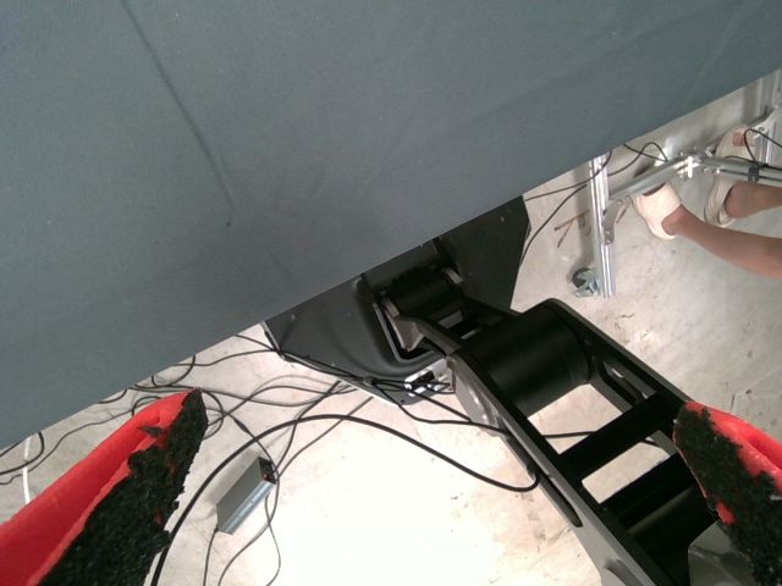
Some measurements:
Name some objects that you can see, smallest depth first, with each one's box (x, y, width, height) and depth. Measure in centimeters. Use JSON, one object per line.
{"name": "white shoe", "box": [704, 126, 49, 101], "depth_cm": 139.7}
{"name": "aluminum frame", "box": [577, 109, 205, 189], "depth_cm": 141.0}
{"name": "white shoe", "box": [633, 182, 49, 57], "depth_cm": 148.7}

